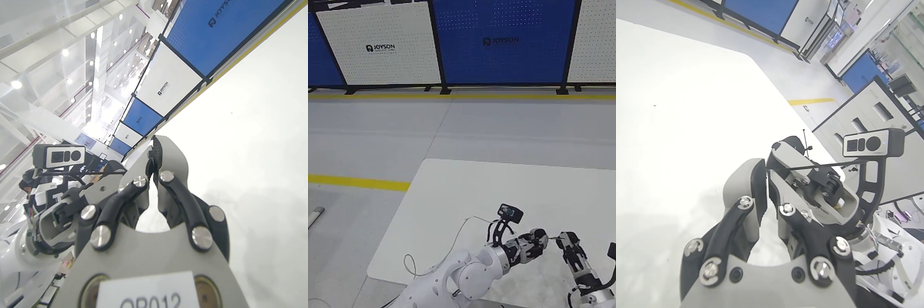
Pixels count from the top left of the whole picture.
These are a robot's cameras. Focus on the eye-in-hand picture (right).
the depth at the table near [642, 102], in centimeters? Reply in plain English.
From where the picture was taken, the table near [642, 102] is about 23.4 cm away.
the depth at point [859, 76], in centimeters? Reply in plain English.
From where the picture was taken, point [859, 76] is about 363.1 cm away.
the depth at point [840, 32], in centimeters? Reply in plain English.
From where the picture was taken, point [840, 32] is about 334.3 cm away.
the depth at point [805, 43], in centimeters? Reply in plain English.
From where the picture was taken, point [805, 43] is about 338.6 cm away.
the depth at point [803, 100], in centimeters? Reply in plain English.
From where the picture was taken, point [803, 100] is about 223.5 cm away.
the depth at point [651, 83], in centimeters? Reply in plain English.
From where the picture was taken, point [651, 83] is about 26.2 cm away.
